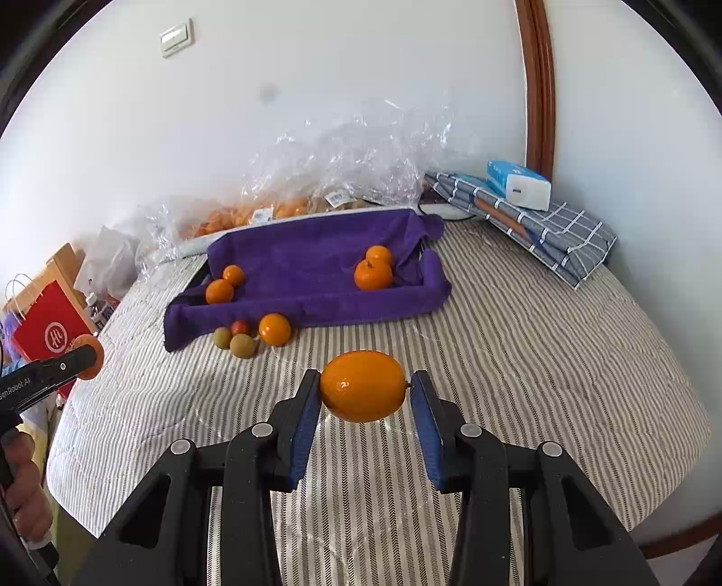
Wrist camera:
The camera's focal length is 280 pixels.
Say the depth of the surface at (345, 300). About 27.6 centimeters.
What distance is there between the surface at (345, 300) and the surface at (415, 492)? About 18.6 centimeters.
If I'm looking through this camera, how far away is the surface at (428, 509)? About 15.2 centimeters.
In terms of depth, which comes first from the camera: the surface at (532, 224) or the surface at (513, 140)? The surface at (532, 224).
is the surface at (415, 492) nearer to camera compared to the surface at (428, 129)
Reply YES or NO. YES.
